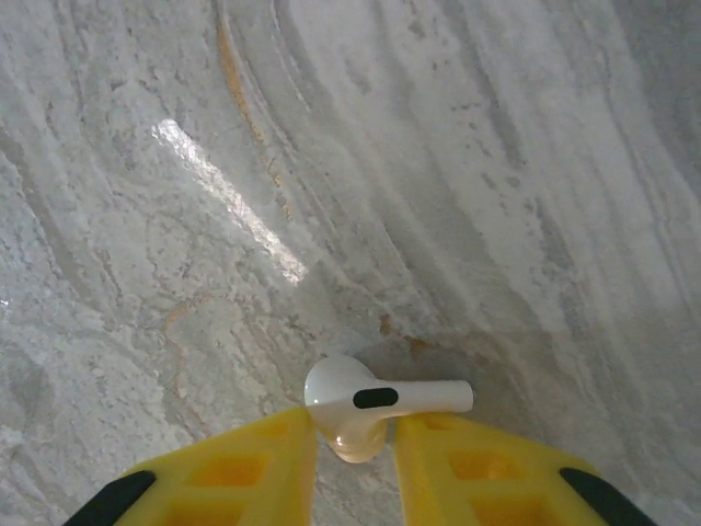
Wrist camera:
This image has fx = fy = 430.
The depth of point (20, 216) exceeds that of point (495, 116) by 2.7 cm.
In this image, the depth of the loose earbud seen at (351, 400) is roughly 8.5 cm.
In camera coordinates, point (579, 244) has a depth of 7.5 cm.
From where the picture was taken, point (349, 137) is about 7.8 cm away.
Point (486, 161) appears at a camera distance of 7.4 cm.
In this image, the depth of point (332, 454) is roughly 10.0 cm.
